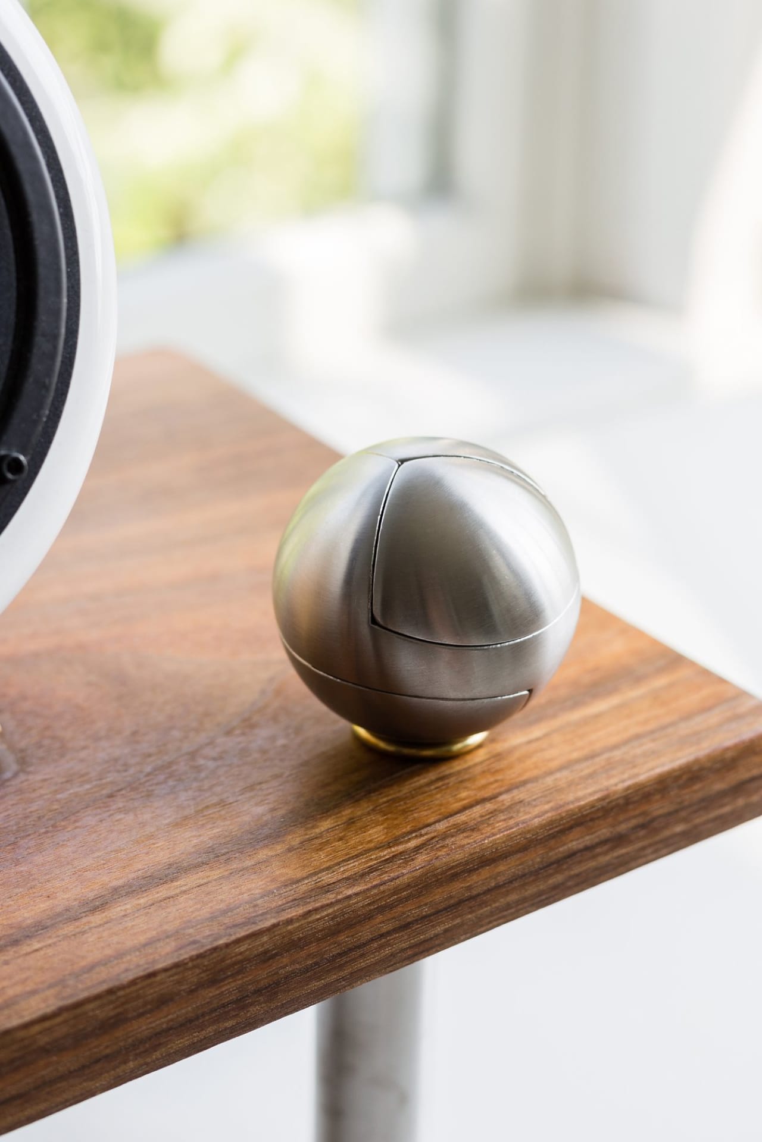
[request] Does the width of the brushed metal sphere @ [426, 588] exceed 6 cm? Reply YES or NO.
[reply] NO
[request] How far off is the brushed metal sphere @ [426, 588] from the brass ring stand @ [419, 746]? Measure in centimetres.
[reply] ~3.5 cm
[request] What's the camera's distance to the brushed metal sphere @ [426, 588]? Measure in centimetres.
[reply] ~30.4 cm
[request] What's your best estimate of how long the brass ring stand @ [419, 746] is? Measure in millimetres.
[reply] ~21 mm
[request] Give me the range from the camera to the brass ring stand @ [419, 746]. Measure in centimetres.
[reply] ~32.6 cm
